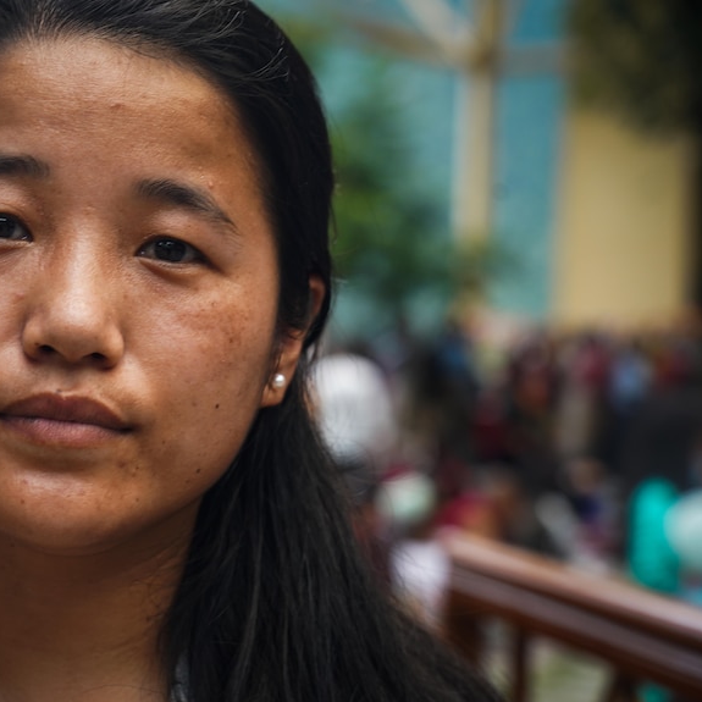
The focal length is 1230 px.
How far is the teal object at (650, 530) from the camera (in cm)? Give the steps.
Edges: (653, 477), (653, 589)
Physical span ≈ 35.0 cm
Span in the image = 589 - 477 = 112 px
Depth = focal length * physical span / span in the image = 1230 * 35.0 / 112 = 384.4 cm
